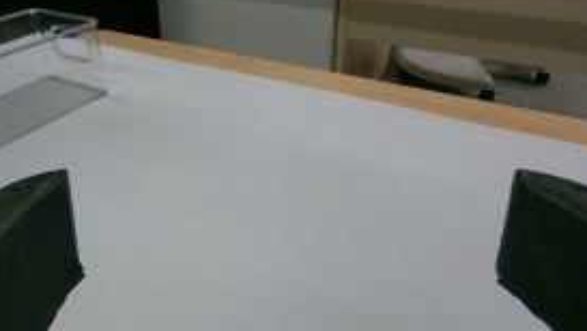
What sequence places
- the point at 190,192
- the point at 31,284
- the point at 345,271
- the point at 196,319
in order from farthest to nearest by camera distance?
the point at 190,192 > the point at 345,271 > the point at 196,319 > the point at 31,284

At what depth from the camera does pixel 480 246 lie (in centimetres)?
28.2

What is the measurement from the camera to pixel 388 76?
82.66 inches

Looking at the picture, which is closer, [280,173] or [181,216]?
[181,216]

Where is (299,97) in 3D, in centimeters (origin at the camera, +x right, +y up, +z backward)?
(0.5, 6.5, -45.0)

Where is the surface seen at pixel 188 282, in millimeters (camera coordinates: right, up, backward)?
(-58, -64, -250)

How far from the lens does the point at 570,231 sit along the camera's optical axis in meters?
0.083

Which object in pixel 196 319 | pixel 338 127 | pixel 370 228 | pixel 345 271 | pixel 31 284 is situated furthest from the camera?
pixel 338 127

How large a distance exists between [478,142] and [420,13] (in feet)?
3.795

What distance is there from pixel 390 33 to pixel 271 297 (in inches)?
54.45

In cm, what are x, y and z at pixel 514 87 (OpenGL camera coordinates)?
(90.1, 32.4, -201.6)

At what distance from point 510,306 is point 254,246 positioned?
136 millimetres

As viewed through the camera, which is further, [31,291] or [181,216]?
[181,216]

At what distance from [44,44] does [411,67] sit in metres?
1.776

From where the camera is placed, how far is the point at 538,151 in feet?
1.225

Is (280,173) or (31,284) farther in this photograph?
(280,173)

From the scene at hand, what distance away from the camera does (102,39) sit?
25.60 inches

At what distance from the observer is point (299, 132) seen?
39.4 centimetres

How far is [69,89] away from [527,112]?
441 mm

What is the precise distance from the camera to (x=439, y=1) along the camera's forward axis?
138.7 cm

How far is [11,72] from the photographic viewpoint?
36.5 cm

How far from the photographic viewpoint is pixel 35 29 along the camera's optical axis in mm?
447

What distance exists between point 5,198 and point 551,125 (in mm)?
472
